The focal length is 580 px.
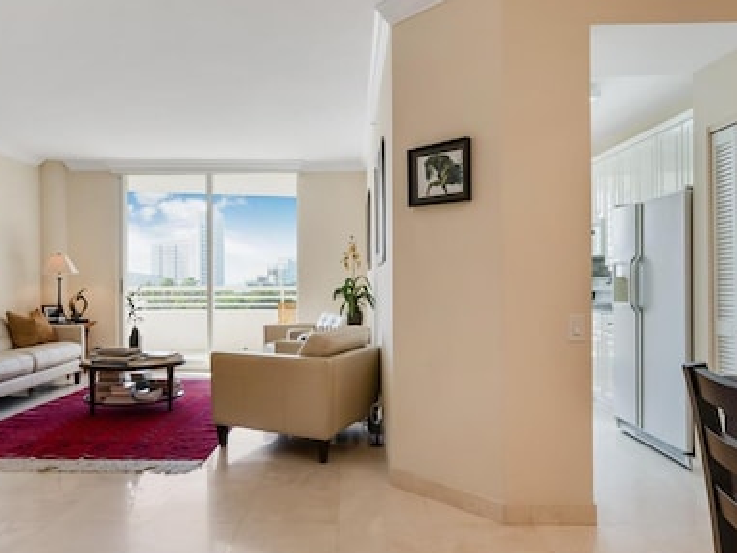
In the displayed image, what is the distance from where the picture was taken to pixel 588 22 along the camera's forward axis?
2.75 metres

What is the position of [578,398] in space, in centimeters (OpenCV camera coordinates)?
(98, 57, 274)

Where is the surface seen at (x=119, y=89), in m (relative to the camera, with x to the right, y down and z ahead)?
(-1.99, -1.49, 4.52)

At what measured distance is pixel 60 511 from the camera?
275cm

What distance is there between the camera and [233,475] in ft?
10.9

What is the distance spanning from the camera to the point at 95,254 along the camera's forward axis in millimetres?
7226

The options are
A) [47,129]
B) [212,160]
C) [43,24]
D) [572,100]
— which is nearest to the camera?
[572,100]

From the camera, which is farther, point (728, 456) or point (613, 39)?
point (613, 39)

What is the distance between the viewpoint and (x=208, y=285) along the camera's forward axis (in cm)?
757

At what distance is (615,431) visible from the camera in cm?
450

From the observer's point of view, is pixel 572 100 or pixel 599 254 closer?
pixel 572 100

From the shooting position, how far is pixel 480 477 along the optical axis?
2.80m

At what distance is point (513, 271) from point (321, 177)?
201 inches

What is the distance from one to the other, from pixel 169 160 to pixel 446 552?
6.17m

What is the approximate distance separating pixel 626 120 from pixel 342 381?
322cm

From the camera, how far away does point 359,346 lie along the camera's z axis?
410cm

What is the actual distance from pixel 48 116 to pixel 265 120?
1.99 meters

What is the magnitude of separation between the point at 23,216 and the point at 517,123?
622 cm

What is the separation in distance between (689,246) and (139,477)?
356 cm

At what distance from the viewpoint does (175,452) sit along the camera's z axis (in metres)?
3.73

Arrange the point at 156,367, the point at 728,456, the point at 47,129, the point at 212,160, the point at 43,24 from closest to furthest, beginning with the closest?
the point at 728,456 → the point at 43,24 → the point at 156,367 → the point at 47,129 → the point at 212,160

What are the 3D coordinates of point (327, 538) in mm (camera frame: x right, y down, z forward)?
(-186, 1152, 2505)

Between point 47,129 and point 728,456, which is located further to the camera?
point 47,129
